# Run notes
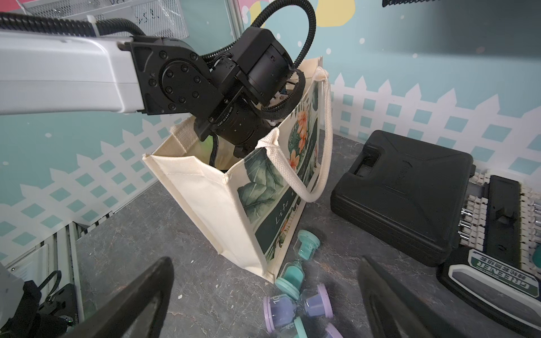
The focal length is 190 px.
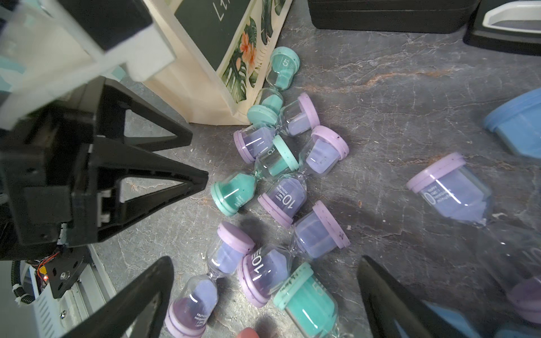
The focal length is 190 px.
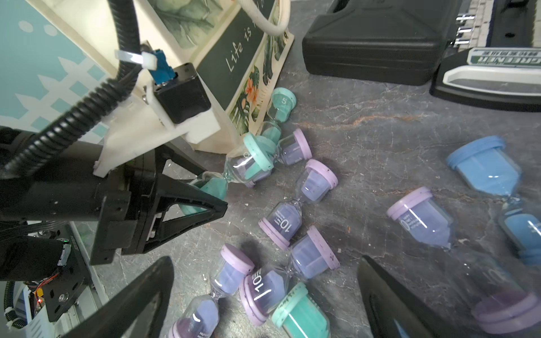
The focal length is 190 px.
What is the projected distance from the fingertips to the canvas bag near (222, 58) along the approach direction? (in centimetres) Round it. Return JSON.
{"estimate_cm": 20}
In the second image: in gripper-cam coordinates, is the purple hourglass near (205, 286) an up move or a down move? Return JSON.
{"estimate": "down"}
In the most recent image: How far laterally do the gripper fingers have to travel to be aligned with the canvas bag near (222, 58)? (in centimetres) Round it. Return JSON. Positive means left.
{"left_cm": 6}
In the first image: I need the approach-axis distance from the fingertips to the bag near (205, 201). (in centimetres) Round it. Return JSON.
{"estimate_cm": 14}
